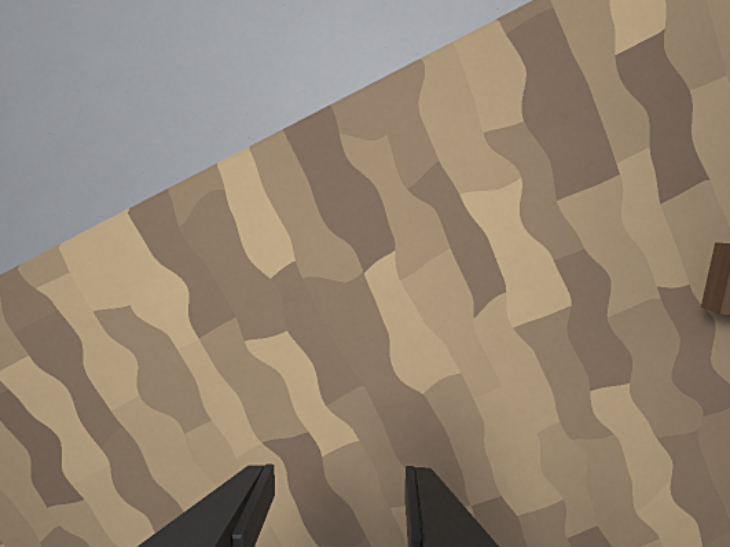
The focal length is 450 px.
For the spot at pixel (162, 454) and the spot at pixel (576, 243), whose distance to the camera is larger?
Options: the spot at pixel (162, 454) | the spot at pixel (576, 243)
the spot at pixel (162, 454)
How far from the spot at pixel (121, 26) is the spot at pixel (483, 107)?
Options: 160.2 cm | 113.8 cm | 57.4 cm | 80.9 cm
113.8 cm
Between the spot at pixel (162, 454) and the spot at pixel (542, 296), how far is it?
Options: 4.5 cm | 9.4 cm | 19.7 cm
19.7 cm
